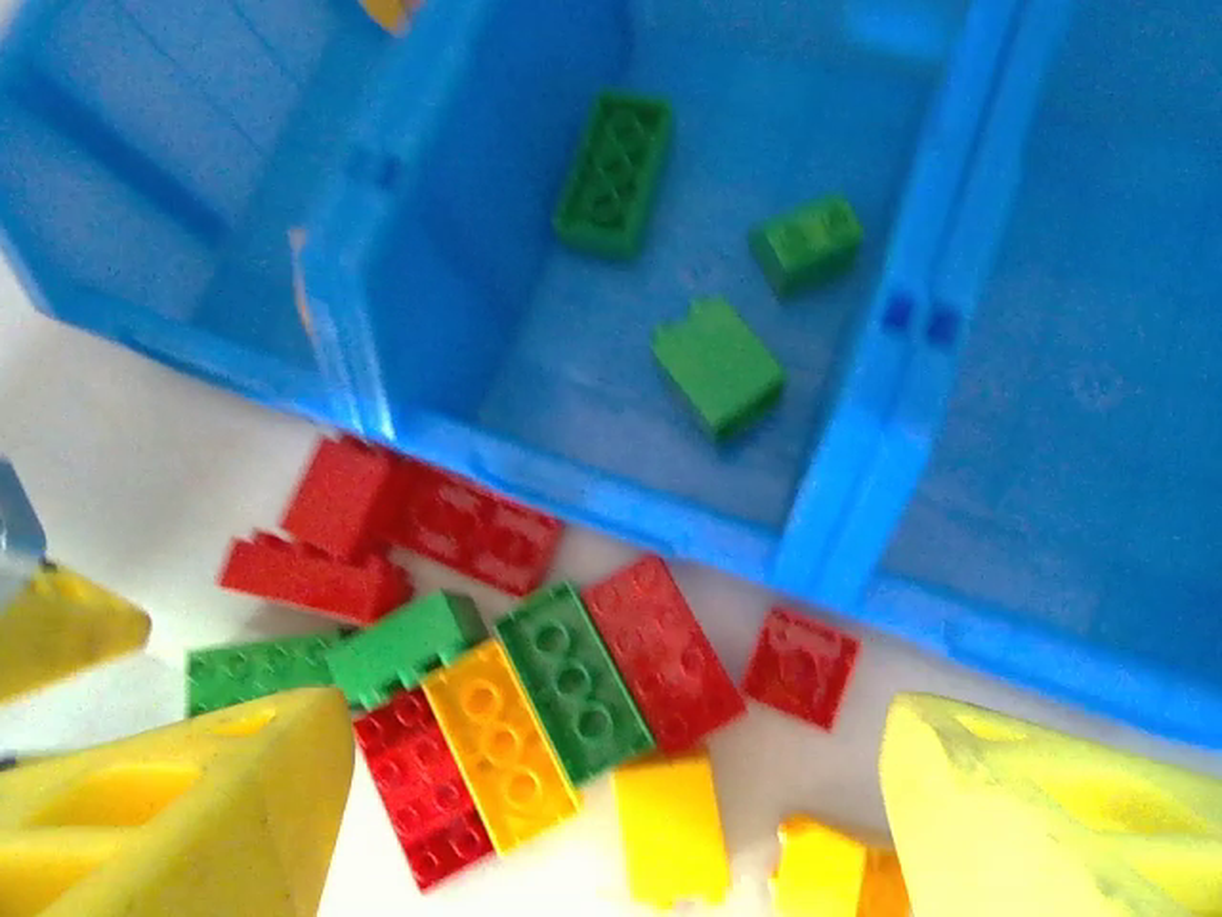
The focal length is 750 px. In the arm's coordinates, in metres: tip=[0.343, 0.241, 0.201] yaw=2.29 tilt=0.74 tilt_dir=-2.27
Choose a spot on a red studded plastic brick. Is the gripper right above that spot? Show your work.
Red studded plastic brick: pixel (684, 696)
Going straight down, the gripper lands at: (684, 686)
Gap right in the image ≈ 0.000 m
Gap up in the image ≈ -0.004 m
Image right, in the arm's axes = (cos(yaw), sin(yaw)) = (cos(2.29), sin(2.29)) = (-0.659, 0.752)
Image up, in the arm's axes = (-sin(yaw), cos(yaw)) = (-0.752, -0.659)
Move = gap right × image right + gap up × image up = 0.000 × (-0.659, 0.752) + (-0.004) × (-0.752, -0.659) = (0.003, 0.003) m
Goal = tip + move = (0.343, 0.241) + (0.003, 0.003) = (0.346, 0.244) m
Length of the move = √(0.003² + 0.003²) = 0.004 m
Lined up (within 0.02 m)? 0.004 < 0.02, so yes
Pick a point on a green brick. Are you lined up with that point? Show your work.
Green brick: pixel (587, 711)
Going straight down, the gripper lands at: (684, 686)
Gap right in the image ≈ -0.033 m
Gap up in the image ≈ -0.008 m
Image right, in the arm's axes = (cos(yaw), sin(yaw)) = (cos(2.29), sin(2.29)) = (-0.659, 0.752)
Image up, in the arm's axes = (-sin(yaw), cos(yaw)) = (-0.752, -0.659)
Move = gap right × image right + gap up × image up = -0.033 × (-0.659, 0.752) + (-0.008) × (-0.752, -0.659) = (0.028, -0.020) m
Goal = tip + move = (0.343, 0.241) + (0.028, -0.020) = (0.371, 0.221) m
Length of the move = √(0.028² + (-0.020)²) = 0.034 m
Lined up (within 0.02 m)? 0.034 ≥ 0.02, so no
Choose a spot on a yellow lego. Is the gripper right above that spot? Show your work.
Yellow lego: pixel (524, 793)
Going straight down, the gripper lands at: (684, 686)
Gap right in the image ≈ -0.055 m
Gap up in the image ≈ -0.036 m
Image right, in the arm's axes = (cos(yaw), sin(yaw)) = (cos(2.29), sin(2.29)) = (-0.659, 0.752)
Image up, in the arm's axes = (-sin(yaw), cos(yaw)) = (-0.752, -0.659)
Move = gap right × image right + gap up × image up = -0.055 × (-0.659, 0.752) + (-0.036) × (-0.752, -0.659) = (0.063, -0.018) m
Goal = tip + move = (0.343, 0.241) + (0.063, -0.018) = (0.406, 0.223) m
Length of the move = √(0.063² + (-0.018)²) = 0.066 m
Lined up (within 0.02 m)? 0.066 ≥ 0.02, so no
